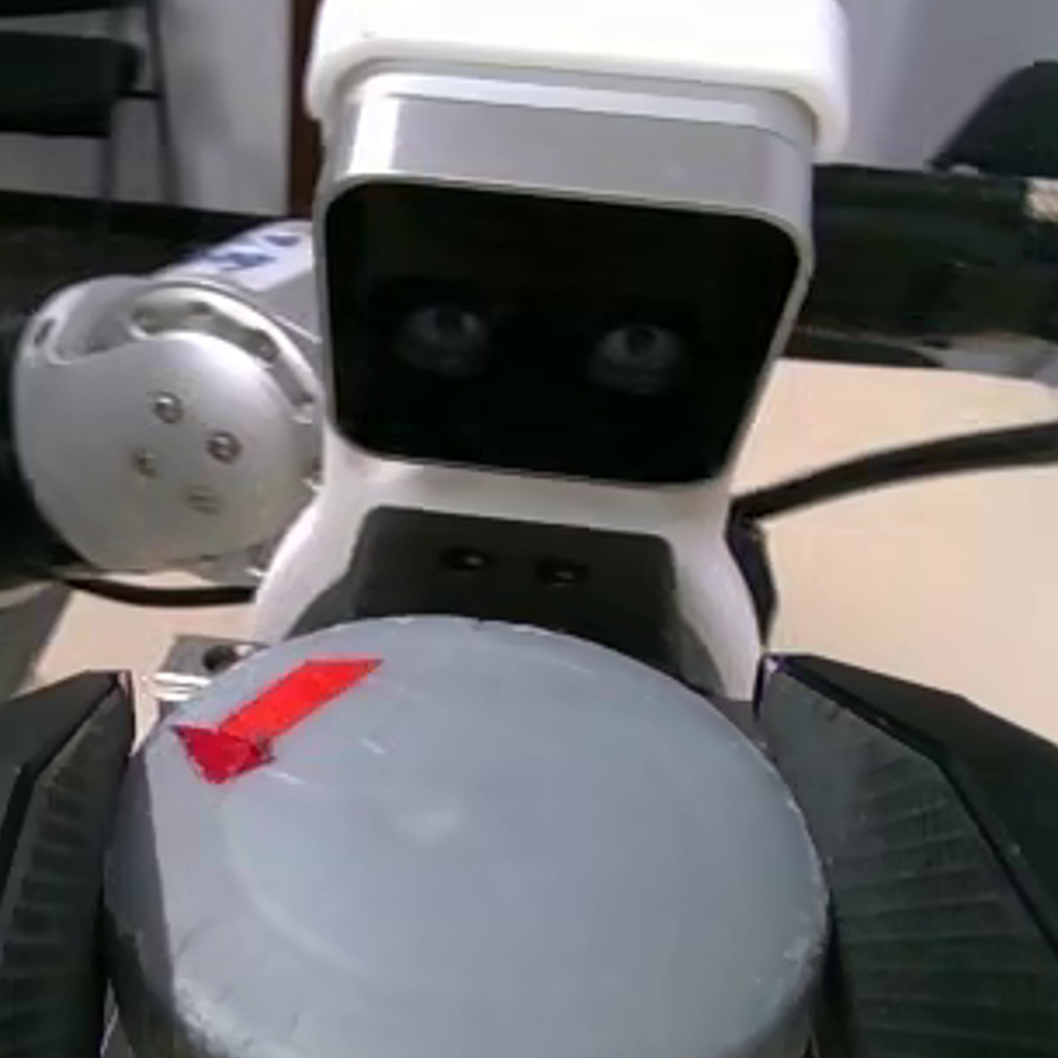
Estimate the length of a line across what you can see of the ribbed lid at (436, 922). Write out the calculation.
Actual span ≈ 4.0 cm
Endpoints: (116, 922), (823, 922)
Span in pixels = 823 - 116 = 707 px
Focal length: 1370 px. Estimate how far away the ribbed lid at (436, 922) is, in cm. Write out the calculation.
Depth = focal length · actual span / span in pixels = 1370 · 4.0 / 707 = 7.8 cm
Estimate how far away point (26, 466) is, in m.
0.260
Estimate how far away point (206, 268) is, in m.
0.240
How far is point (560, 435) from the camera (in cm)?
13.9
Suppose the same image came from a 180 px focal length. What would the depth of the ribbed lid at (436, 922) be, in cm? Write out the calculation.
Depth = focal length · actual span / span in pixels = 180 · 4.0 / 707 = 1.0 cm
